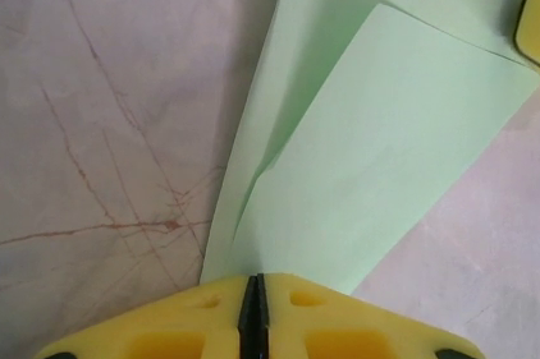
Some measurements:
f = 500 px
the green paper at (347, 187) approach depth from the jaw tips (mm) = 15
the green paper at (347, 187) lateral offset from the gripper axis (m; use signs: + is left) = -0.019
